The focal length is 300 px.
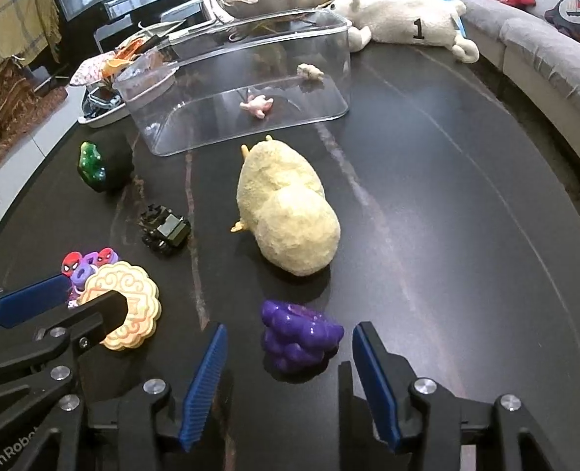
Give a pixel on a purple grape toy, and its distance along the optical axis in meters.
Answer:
(301, 337), 0.123 meters

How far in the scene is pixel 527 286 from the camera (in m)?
0.145

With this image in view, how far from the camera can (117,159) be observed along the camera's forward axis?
249mm

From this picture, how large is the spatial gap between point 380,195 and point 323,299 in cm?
9.1

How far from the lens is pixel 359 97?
308 mm

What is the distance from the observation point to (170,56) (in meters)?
0.322

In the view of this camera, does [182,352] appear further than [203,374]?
Yes

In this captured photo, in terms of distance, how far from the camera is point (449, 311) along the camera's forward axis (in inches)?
5.83

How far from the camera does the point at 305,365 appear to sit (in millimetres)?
130

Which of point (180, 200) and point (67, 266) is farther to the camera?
point (180, 200)

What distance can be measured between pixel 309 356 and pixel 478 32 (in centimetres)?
156.0

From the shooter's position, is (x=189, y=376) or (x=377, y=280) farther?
(x=377, y=280)

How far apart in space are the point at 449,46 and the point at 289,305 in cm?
54.2

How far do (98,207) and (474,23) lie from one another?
5.213 ft

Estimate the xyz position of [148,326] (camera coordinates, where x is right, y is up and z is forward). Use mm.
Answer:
(-85, -54, 161)

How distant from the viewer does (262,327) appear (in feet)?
0.532

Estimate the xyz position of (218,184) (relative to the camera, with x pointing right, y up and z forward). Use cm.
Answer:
(-6.0, 4.3, 24.7)

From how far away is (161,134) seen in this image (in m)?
0.276
